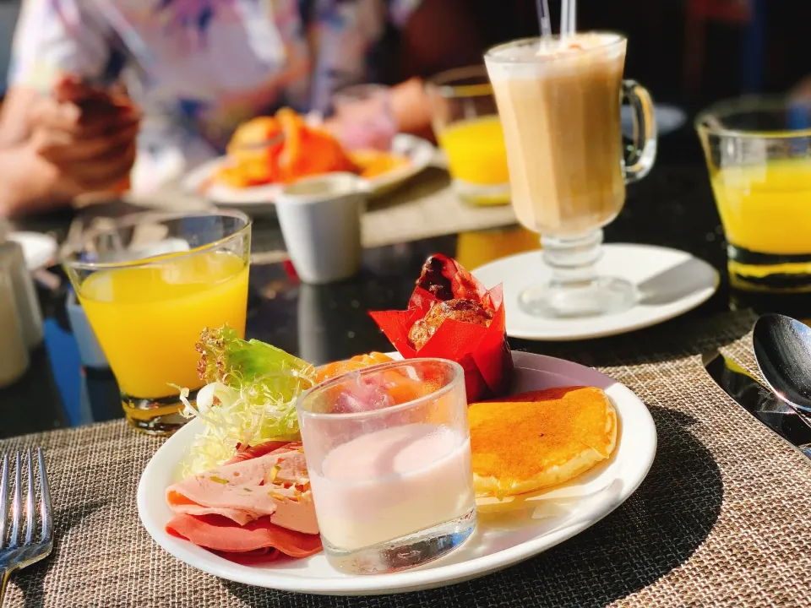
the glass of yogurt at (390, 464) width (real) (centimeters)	6.3
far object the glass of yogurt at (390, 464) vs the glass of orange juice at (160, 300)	glass of orange juice
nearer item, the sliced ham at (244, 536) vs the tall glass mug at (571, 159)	sliced ham
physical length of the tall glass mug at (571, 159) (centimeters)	15.9
